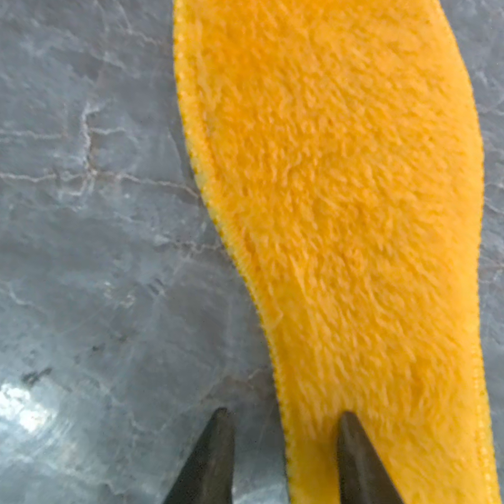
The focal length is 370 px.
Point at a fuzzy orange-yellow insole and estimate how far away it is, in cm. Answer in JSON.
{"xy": [328, 101], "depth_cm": 9.4}
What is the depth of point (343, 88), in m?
0.095
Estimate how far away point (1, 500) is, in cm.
8.4
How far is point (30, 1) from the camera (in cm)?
8.5
